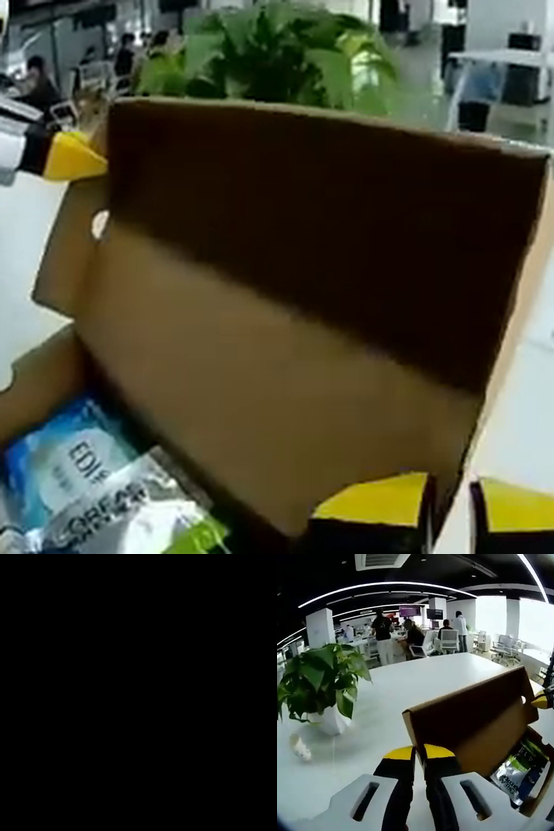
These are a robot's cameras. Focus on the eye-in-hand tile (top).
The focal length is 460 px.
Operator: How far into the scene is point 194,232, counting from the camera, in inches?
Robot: About 9.9 in.
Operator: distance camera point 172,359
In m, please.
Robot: About 0.243 m.
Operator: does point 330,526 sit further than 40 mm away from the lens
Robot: Yep.
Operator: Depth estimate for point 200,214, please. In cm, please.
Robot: About 25.0 cm.
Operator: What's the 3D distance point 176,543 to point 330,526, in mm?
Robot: About 158 mm.
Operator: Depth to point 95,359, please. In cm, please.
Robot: About 30.3 cm.
